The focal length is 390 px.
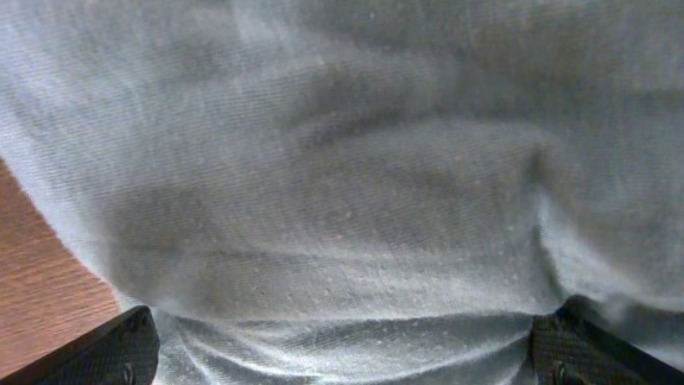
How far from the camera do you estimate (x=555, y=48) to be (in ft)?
0.245

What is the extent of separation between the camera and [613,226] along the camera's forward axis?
80 mm

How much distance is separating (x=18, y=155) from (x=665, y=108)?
0.141m

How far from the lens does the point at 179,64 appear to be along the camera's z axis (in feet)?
0.263

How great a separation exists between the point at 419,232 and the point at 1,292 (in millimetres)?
137

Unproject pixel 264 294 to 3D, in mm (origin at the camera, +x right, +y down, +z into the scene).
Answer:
(-18, 24, 90)

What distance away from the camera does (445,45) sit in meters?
0.077

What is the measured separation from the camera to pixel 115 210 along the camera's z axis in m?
0.086

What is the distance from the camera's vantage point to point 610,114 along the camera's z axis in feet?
0.254

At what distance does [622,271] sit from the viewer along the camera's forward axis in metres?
0.083

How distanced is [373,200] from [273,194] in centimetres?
2.1

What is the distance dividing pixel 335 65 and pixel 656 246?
3.06 inches

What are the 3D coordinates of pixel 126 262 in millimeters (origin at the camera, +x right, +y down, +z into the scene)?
(-51, 16, 91)

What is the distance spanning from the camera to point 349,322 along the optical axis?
93 mm

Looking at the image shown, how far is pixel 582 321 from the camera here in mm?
80

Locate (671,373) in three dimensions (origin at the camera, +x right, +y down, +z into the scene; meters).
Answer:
(0.053, 0.029, 0.061)

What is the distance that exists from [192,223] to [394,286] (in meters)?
0.047

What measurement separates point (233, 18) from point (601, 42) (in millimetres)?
73
